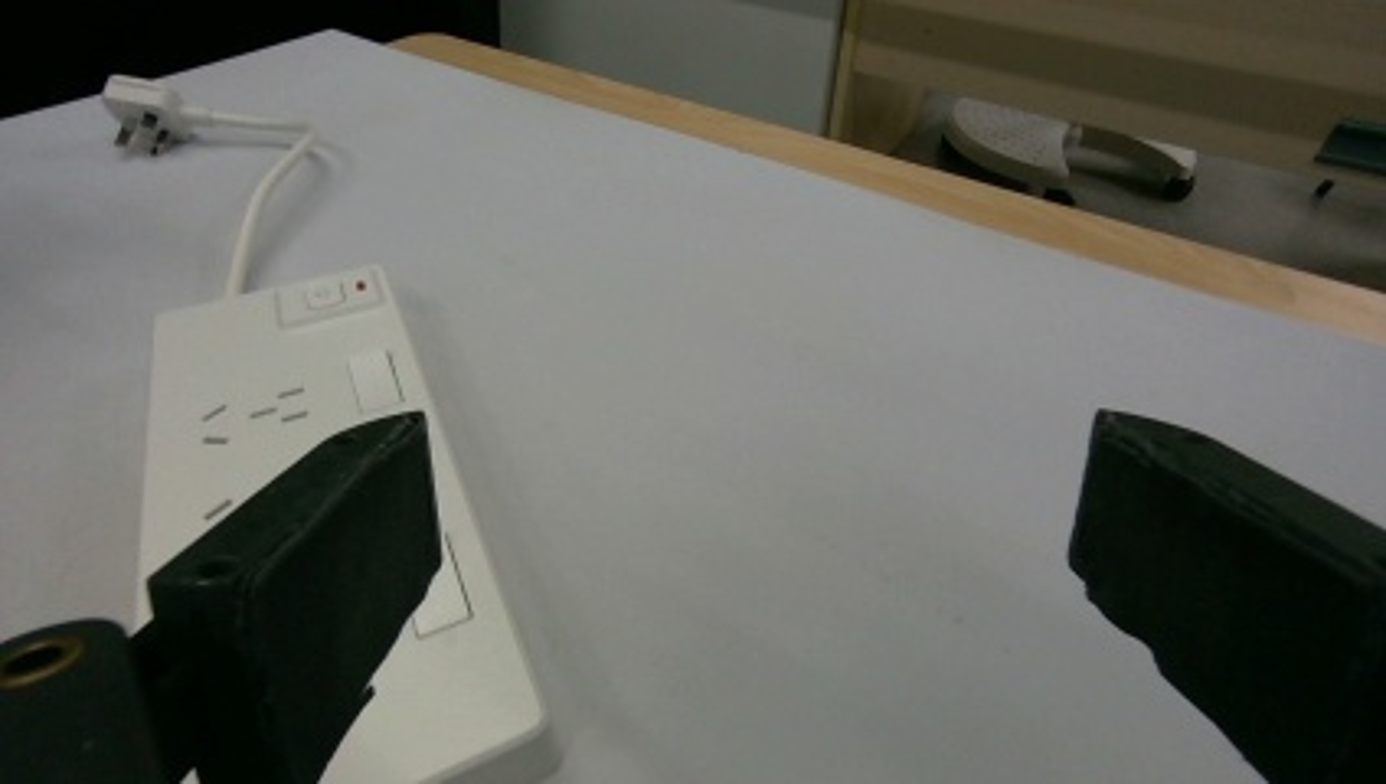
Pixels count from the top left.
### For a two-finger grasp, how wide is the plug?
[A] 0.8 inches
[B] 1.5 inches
[B] 1.5 inches

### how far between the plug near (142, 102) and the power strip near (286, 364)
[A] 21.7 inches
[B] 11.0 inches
[B] 11.0 inches

